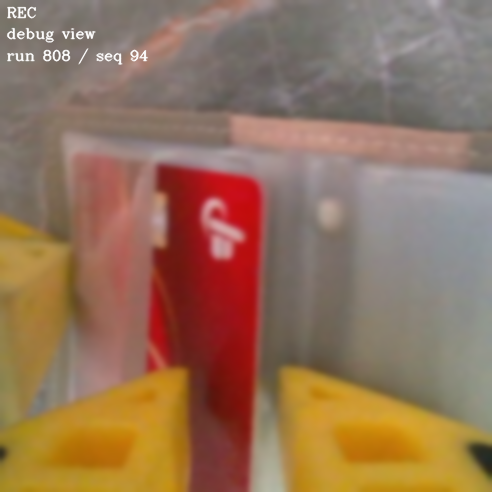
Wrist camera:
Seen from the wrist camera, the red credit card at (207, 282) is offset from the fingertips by 5 mm left.
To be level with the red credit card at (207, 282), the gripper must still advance 11 mm.
